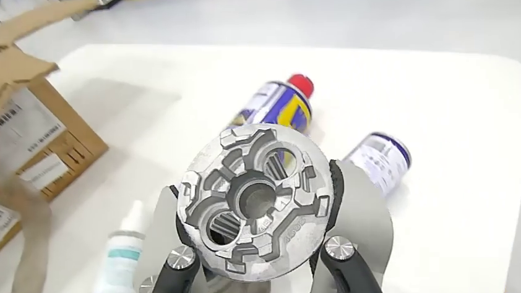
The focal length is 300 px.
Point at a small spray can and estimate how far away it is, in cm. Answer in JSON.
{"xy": [378, 154], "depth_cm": 22.1}
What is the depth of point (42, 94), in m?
0.359
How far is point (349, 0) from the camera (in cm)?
205.0
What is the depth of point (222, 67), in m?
0.482
